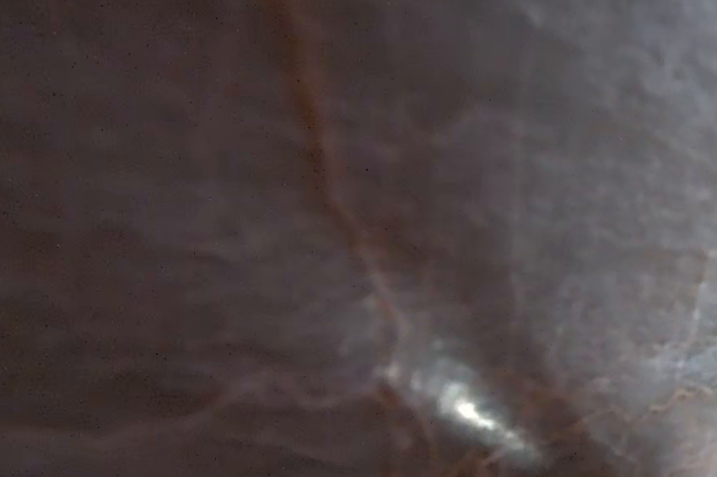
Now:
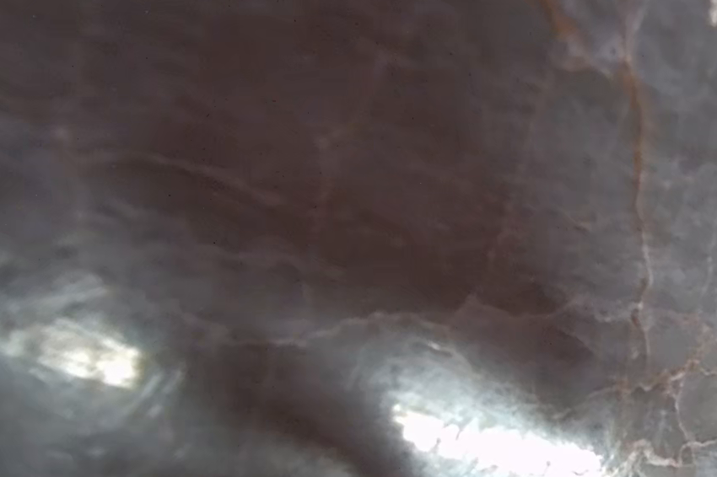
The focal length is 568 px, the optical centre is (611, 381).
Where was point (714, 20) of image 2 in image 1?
out of view
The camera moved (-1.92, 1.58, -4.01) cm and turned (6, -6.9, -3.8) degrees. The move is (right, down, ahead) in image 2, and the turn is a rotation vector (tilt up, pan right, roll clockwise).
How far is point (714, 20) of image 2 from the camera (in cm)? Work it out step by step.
Match in image 1: out of view, so can't triangulate
Estimated depth ≈ 7.9 cm
